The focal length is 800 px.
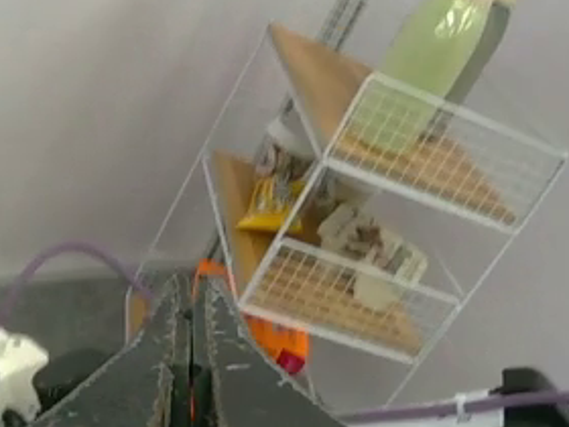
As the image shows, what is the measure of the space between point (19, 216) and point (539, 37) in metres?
0.634

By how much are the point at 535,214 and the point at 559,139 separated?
0.286ft

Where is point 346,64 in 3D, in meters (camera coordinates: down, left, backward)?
(-0.164, -0.066, -0.883)

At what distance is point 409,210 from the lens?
40.20 inches

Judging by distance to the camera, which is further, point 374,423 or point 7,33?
point 7,33

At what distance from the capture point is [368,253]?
0.796m

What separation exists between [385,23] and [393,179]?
17.42 inches

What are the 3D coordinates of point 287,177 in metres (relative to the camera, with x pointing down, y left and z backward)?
(-0.039, -0.001, -0.871)

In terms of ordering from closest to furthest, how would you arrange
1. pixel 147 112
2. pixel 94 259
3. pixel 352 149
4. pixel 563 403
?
pixel 563 403 → pixel 352 149 → pixel 147 112 → pixel 94 259

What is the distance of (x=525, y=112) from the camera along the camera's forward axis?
3.006 ft

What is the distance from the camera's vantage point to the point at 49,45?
820 millimetres

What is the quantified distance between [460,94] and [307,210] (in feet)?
0.609

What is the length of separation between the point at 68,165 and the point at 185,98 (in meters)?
0.174

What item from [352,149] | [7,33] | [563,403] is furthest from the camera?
[7,33]

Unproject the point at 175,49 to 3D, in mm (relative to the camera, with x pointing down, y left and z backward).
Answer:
(-196, 131, -944)

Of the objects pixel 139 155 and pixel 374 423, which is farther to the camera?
pixel 139 155

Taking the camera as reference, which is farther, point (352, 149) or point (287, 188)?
point (287, 188)

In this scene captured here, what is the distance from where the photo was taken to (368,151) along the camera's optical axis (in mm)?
669

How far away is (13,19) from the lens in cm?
77.1

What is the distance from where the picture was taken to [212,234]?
1.221 metres

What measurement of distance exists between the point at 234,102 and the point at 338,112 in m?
0.368

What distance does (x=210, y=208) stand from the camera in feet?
3.862

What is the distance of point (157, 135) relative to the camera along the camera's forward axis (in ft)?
3.332
